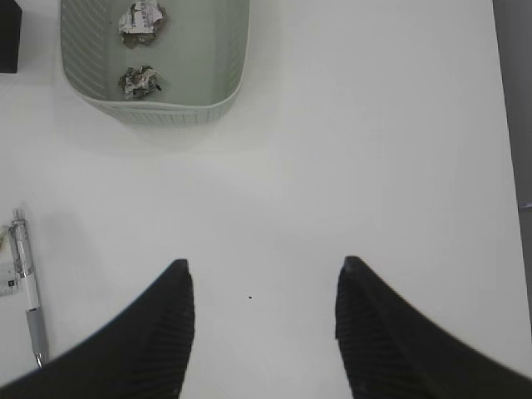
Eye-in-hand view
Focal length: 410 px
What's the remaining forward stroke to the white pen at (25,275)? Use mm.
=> about 220mm
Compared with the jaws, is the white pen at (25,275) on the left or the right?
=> left
